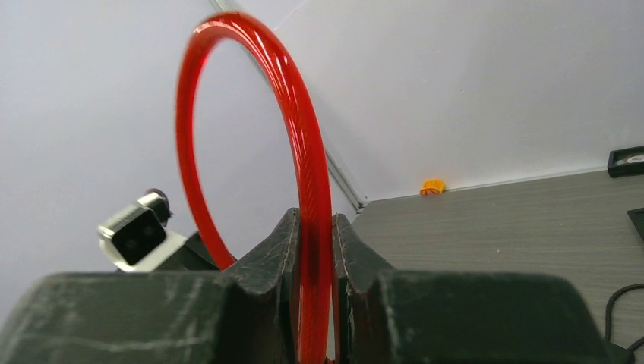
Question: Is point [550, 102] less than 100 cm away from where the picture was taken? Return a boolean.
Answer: true

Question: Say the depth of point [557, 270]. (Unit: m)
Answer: around 0.501 m

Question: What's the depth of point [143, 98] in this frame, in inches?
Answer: around 30.1 in

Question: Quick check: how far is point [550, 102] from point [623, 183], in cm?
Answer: around 18.5 cm

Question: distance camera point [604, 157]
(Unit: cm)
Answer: around 62.4 cm

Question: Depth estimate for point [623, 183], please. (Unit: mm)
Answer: around 560 mm

